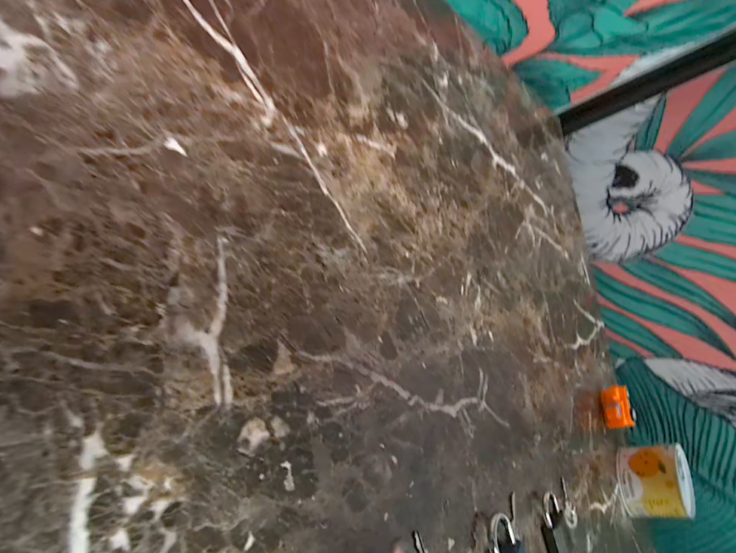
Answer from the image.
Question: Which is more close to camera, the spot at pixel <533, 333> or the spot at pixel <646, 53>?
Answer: The spot at pixel <533, 333>

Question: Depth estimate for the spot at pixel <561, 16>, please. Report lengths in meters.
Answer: 0.641 metres

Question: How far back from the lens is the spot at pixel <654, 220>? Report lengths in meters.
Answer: 0.759 metres

